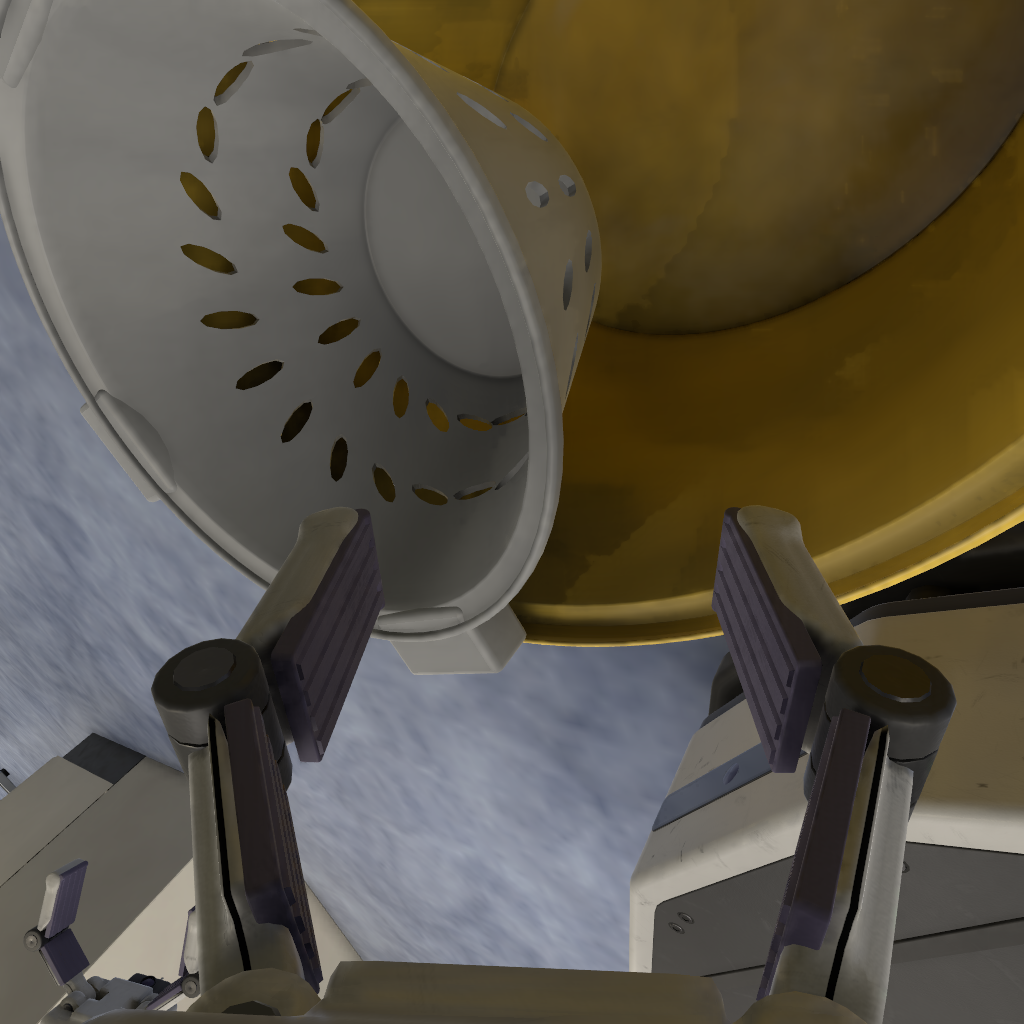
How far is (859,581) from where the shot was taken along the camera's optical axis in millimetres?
178

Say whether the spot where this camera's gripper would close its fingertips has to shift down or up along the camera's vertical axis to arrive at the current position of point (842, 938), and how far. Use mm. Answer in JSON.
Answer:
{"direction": "down", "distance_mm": 29}

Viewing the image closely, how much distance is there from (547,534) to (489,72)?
0.34 meters

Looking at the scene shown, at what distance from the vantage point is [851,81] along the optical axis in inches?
12.90

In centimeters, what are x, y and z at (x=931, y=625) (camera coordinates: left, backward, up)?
(-17.5, -28.7, -4.7)

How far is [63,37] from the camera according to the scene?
0.19 metres

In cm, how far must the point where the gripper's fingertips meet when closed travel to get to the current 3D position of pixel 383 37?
11.3

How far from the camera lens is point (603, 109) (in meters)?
0.39

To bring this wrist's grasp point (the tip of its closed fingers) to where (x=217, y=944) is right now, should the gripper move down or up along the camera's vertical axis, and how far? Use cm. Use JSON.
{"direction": "down", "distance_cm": 3.2}

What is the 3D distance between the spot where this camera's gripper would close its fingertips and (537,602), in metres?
0.13

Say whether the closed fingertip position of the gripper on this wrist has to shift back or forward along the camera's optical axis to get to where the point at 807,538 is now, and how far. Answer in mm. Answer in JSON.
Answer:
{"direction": "forward", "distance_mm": 64}

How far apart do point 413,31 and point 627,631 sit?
11.85 inches

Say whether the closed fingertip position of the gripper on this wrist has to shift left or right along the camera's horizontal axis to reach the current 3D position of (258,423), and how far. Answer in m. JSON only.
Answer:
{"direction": "left", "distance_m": 0.121}

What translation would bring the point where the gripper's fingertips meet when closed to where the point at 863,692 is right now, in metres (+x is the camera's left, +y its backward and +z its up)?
(-0.040, 0.045, -0.010)

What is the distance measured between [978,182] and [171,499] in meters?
0.39

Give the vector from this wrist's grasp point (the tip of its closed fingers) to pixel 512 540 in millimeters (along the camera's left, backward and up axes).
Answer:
(6, -66, 6)

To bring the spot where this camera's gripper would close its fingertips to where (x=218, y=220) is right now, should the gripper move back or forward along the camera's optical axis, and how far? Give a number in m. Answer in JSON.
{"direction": "forward", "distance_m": 0.145}

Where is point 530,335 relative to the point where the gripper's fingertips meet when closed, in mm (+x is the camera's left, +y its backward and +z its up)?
(2, -18, 53)

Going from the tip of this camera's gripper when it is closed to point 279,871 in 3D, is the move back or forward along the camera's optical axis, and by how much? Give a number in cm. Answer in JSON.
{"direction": "back", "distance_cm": 6.1}

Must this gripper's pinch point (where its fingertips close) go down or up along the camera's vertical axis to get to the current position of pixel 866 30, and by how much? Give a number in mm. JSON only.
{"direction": "up", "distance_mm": 235}
